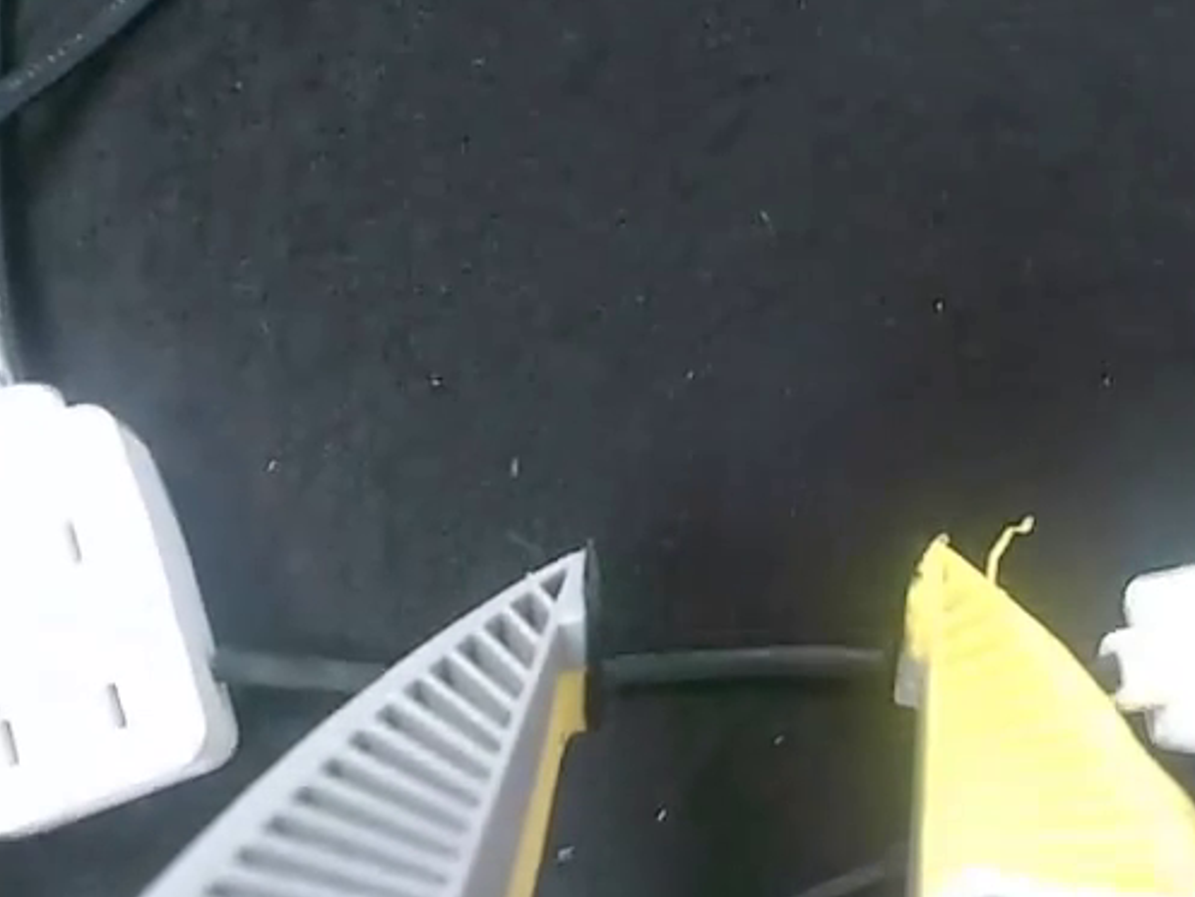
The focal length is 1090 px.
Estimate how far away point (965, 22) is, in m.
0.221
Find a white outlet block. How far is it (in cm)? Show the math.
Location: (92, 698)
Edge pixels: (99, 410), (99, 809)
Apparent span = 809 - 410 = 399 px
True span ≈ 5.3 cm
Distance from the camera = focal length × true span / apparent span = 1090 × 5.3 / 399 = 14.5 cm
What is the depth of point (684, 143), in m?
0.202
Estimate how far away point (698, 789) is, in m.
0.166
